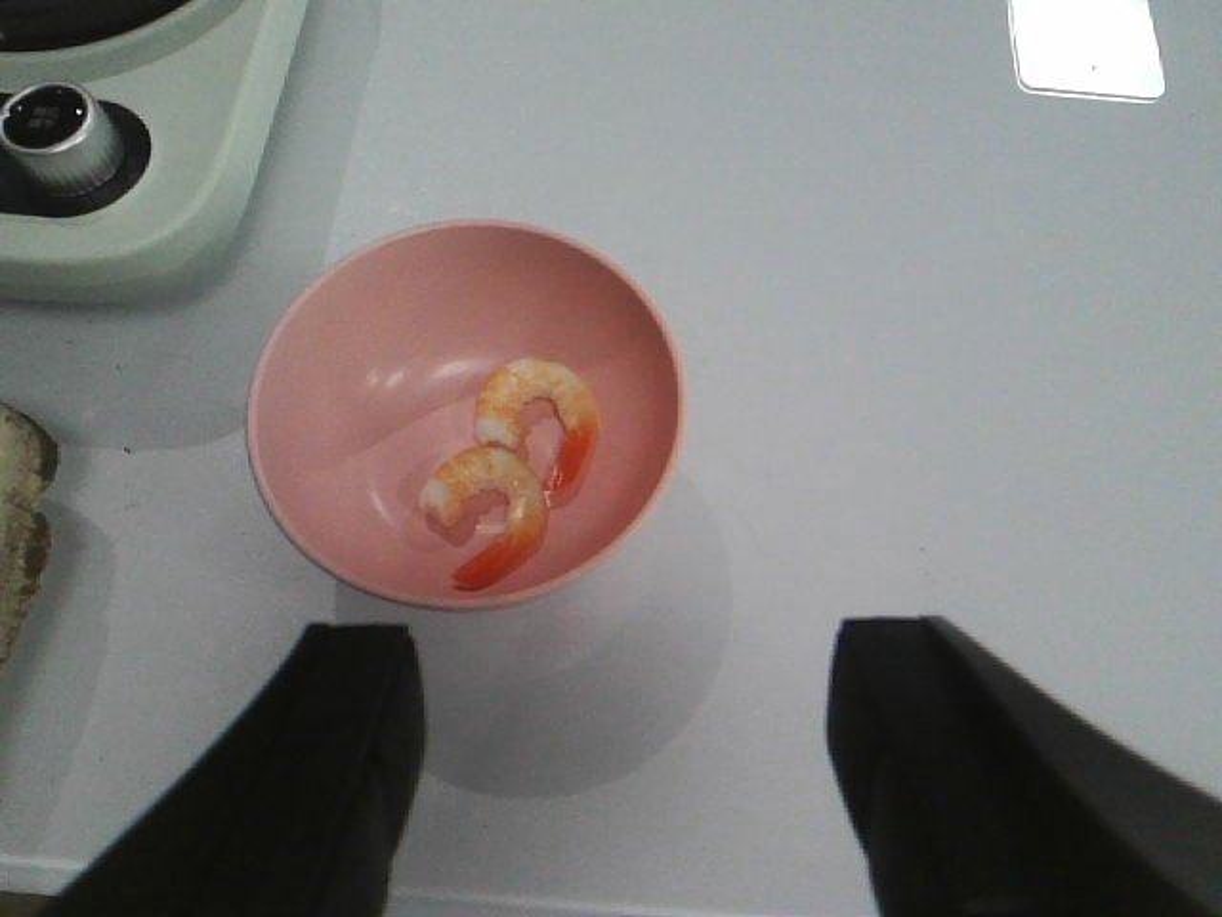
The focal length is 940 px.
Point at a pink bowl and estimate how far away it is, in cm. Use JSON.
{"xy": [375, 363], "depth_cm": 33.0}
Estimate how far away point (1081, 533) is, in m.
0.34
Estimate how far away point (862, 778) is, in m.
0.10
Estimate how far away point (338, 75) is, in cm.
42.4
